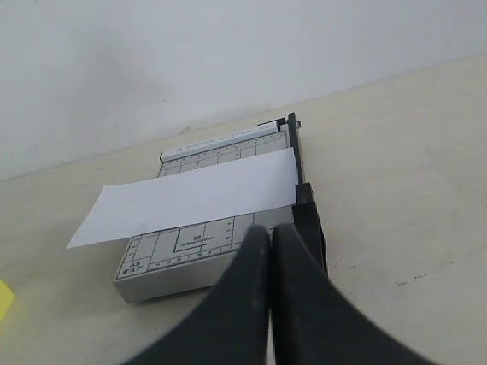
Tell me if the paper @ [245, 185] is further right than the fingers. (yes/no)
no

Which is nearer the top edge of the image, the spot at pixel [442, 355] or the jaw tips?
the jaw tips

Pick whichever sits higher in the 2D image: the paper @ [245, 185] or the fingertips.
the paper @ [245, 185]

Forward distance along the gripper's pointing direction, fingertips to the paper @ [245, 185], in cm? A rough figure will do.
roughly 31 cm

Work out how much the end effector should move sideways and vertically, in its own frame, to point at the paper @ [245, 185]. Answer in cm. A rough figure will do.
2 cm left; 13 cm down

